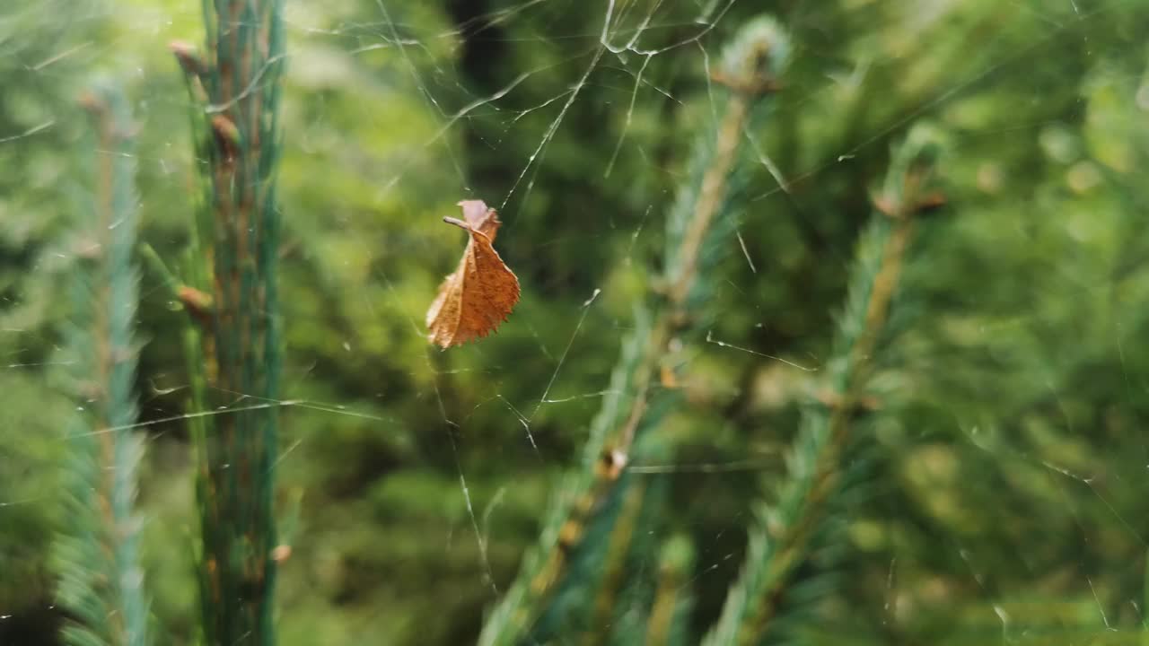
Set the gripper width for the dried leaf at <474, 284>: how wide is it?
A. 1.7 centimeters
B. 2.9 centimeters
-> A
